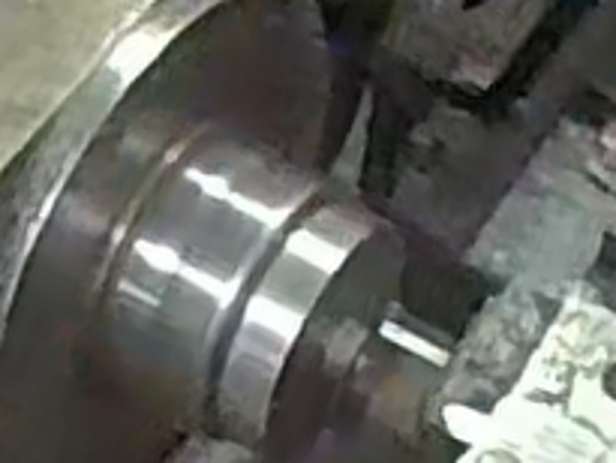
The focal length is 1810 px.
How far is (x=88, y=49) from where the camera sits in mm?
421

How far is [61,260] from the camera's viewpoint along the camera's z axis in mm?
425

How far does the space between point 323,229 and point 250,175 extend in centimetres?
2.3

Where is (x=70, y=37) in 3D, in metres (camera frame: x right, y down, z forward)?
(-0.056, -0.046, 0.423)

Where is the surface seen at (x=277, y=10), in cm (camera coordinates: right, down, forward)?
(-0.8, -5.8, 47.4)

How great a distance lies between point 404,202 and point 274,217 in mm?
342

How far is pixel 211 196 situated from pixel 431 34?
11.32 inches

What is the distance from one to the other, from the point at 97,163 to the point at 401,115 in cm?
36.9

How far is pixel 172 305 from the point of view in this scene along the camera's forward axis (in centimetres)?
43.7

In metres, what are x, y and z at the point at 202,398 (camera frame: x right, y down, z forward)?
(-0.026, 0.041, 0.443)

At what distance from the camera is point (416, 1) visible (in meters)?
0.710

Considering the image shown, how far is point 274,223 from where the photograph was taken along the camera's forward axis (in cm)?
44.3

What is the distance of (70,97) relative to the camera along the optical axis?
410 mm

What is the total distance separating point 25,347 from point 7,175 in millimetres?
48

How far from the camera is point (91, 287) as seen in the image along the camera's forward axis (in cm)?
43.7

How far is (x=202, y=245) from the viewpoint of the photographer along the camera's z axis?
0.438 metres

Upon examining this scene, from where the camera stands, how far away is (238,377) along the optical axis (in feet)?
1.433

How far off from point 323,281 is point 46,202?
0.072m
